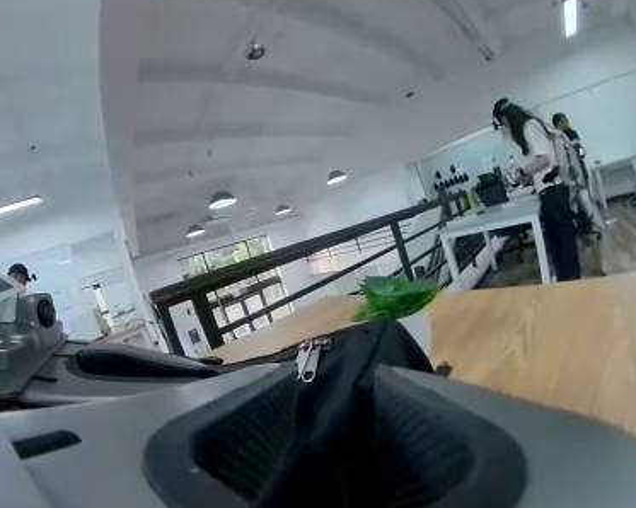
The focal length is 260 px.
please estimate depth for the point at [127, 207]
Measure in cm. 285.1 cm
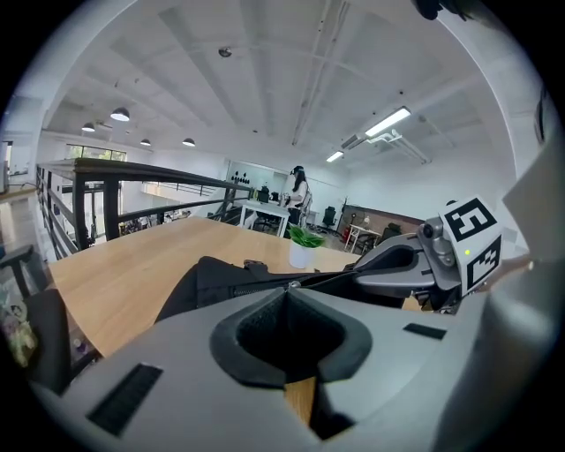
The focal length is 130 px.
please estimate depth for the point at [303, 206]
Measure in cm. 244.4 cm
